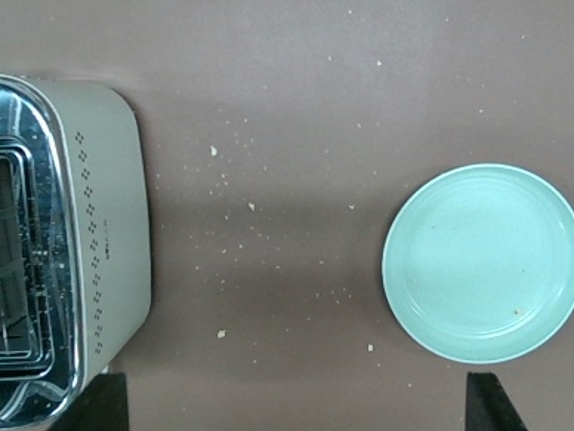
Input: Taking the blue plate at [485, 249] as the fixed target, in which direction, right or left, must the toaster at [36, 160] travel within the frame?
Output: right
Input: Relative to where the blue plate at [485, 249] is in the frame, is the toaster at [36, 160] up or down?
Output: up
Input: Which way does the blue plate at [485, 249] need to move relative to the camera to reach the toaster at [36, 160], farther or closer?
Output: closer
